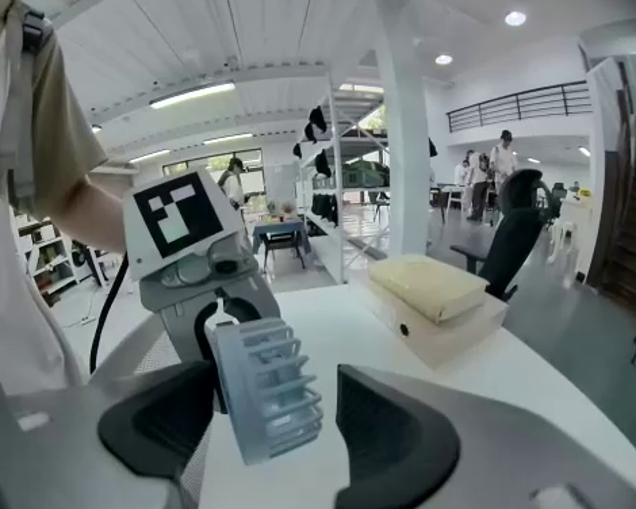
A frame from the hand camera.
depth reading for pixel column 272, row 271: 2.66 m.
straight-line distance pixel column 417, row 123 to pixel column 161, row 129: 4.92 m.
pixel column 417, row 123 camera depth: 1.36 m.
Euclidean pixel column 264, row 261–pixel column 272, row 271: 0.17 m.
